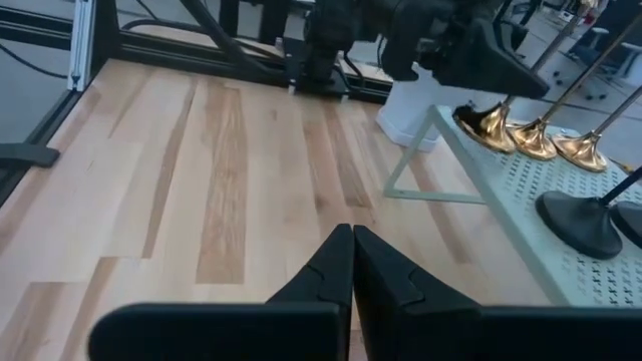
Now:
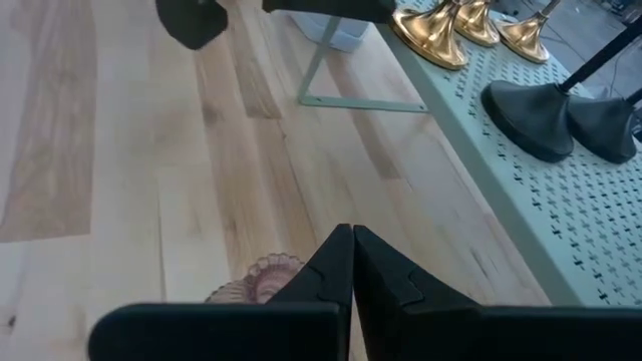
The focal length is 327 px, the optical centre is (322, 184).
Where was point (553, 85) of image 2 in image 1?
[594, 199]
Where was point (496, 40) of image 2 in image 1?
[553, 154]
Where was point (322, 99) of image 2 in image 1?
[404, 192]
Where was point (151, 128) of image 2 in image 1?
[281, 212]
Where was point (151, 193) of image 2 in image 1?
[281, 259]
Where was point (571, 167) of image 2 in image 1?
[622, 265]
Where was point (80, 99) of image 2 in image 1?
[238, 190]
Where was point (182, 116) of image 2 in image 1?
[301, 203]
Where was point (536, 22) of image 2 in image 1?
[589, 140]
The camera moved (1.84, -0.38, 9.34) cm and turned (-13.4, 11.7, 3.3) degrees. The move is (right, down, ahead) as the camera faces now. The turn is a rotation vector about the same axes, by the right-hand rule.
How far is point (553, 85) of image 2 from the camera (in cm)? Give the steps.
In image 1: (594, 199)
Lens distortion: small
Without the rotation = (594, 199) rotated by (13.4, -11.7, -3.3) degrees = (499, 112)
Shift in x = 499 - 553 = -54 px
Pixels from centre = 499 - 322 = 177 px
Depth = (focal length * move right - pixels from centre * move ahead) / shift = (327 * 1.84 - 177 * 9.34) / (-54) = (601.68 - 1653.18) / (-54) = -1051.5 / (-54) = 19.5 cm
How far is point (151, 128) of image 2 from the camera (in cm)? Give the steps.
In image 1: (281, 212)
Lens distortion: small
Without the rotation = (281, 212) rotated by (13.4, -11.7, -3.3) degrees = (209, 139)
Shift in x = 209 - 151 = 58 px
Pixels from centre = 209 - 322 = -113 px
Depth = (focal length * move right - pixels from centre * move ahead) / shift = (327 * 1.84 - (-113) * 9.34) / 58 = (601.68 - (-1055.42)) / 58 = 1657.1 / 58 = 28.6 cm
